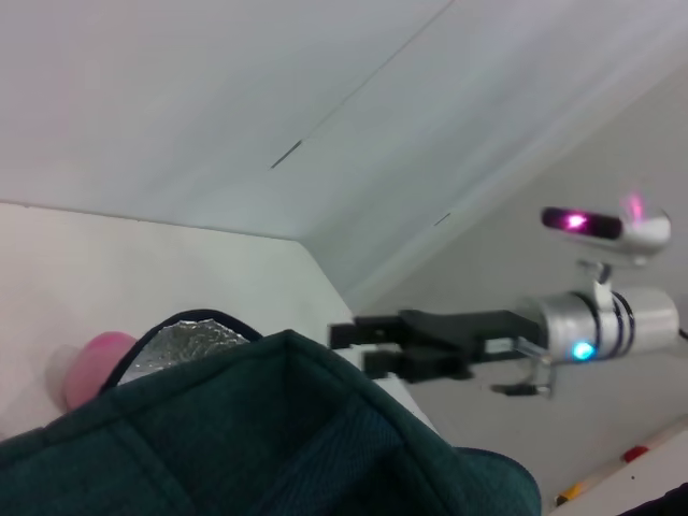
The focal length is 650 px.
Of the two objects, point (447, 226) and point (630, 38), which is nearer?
point (630, 38)

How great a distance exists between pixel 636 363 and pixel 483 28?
42.53 inches

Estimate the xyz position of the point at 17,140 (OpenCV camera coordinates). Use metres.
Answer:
(-0.210, -0.079, 0.435)

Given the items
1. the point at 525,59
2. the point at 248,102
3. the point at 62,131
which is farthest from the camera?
the point at 525,59

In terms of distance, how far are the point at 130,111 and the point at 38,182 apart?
87mm

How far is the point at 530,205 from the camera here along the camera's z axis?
148.5 centimetres

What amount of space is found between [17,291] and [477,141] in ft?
2.438

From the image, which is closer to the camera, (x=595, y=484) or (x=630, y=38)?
(x=630, y=38)

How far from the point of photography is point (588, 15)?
32.37 inches

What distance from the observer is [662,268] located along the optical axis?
143.7 centimetres

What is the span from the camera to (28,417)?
0.382 meters

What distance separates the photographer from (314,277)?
3.012 ft

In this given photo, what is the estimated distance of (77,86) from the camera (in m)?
0.423

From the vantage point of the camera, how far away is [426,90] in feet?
2.419

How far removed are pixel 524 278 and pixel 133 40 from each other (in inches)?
48.67

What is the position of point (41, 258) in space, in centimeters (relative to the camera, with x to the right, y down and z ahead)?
(-21.5, -0.2, 47.9)

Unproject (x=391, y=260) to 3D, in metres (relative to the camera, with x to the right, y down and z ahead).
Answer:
(0.113, -0.001, 1.362)

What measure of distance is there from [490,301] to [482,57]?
86.8 centimetres

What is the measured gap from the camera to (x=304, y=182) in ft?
2.529

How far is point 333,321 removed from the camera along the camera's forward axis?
0.868m

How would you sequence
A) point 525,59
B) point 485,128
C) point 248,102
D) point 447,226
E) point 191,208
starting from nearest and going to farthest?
point 248,102
point 191,208
point 525,59
point 485,128
point 447,226

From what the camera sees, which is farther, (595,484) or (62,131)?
(595,484)

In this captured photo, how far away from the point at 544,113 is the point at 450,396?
0.753 metres
